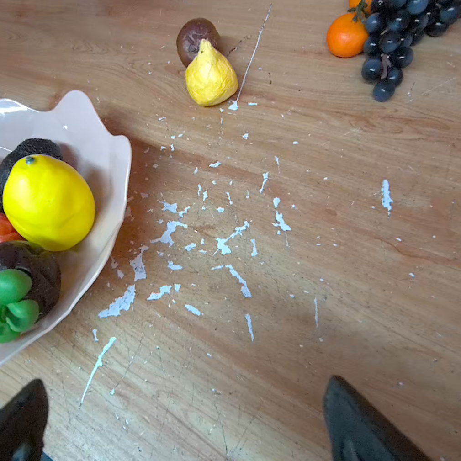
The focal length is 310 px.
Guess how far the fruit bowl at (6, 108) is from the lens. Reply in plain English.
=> Maybe 33.0 centimetres.
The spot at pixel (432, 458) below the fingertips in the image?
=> Yes.
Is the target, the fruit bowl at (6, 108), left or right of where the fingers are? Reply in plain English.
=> Left, that's it.
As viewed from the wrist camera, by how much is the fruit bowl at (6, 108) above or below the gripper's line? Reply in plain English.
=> Shift 3.6 centimetres up to line up.
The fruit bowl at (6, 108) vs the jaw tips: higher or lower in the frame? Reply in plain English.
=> In the frame, the fruit bowl at (6, 108) appears higher than the jaw tips.
